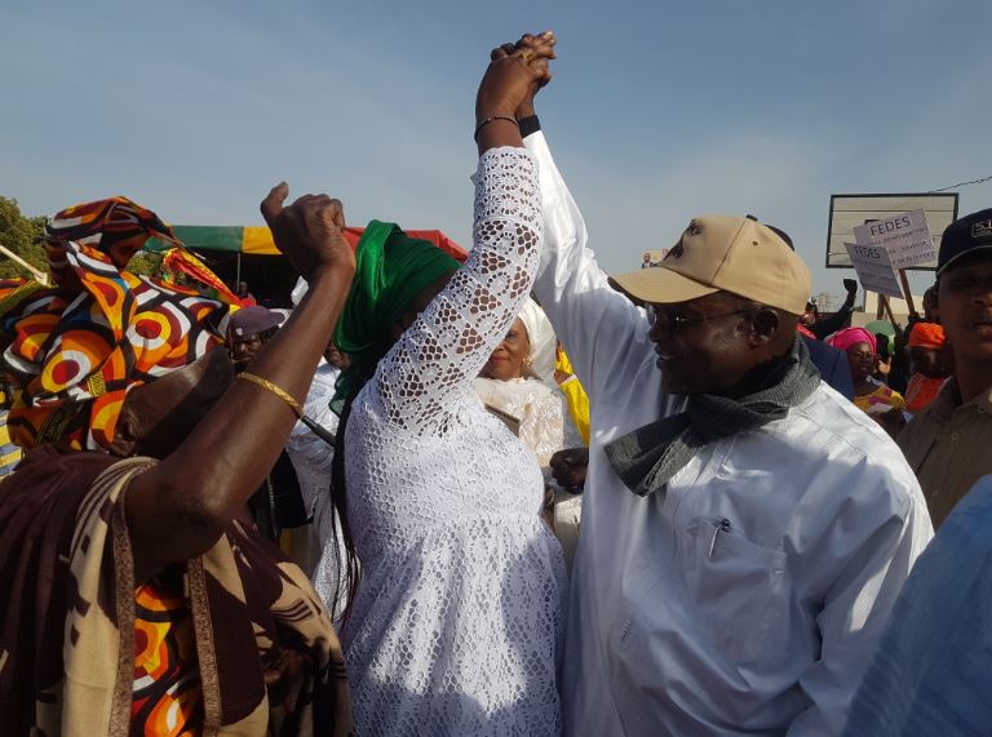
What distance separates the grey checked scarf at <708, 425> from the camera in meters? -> ~1.38 m
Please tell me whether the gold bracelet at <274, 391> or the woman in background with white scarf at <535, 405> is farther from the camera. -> The woman in background with white scarf
